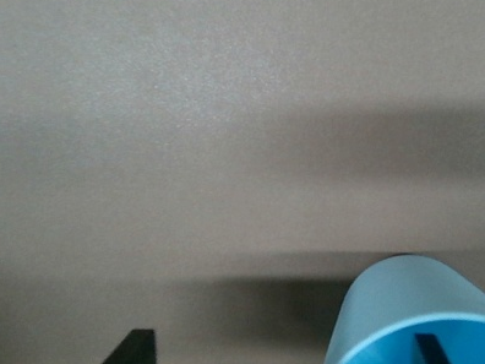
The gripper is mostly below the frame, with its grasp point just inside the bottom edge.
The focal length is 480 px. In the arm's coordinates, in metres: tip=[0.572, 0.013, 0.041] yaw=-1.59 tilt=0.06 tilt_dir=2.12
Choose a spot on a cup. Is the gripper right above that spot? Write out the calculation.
Cup: pixel (407, 307)
Spot straight below the gripper: (296, 309)
Gap right in the image ≈ 0.038 m
Gap up in the image ≈ 0.030 m
Image right, in the arm's axes = (cos(yaw), sin(yaw)) = (cos(-1.59), sin(-1.59)) = (-0.019, -1.000)
Image up, in the arm's axes = (-sin(yaw), cos(yaw)) = (1.000, -0.019)
Move = gap right × image right + gap up × image up = 0.038 × (-0.019, -1.000) + 0.030 × (1.000, -0.019) = (0.029, -0.039) m
New position = tip + move = (0.572, 0.013) + (0.029, -0.039) = (0.601, -0.026) m
Distance to move = √(0.029² + (-0.039)²) = 0.049 m
Lined up (within 0.02 m)? 0.049 ≥ 0.02, so no
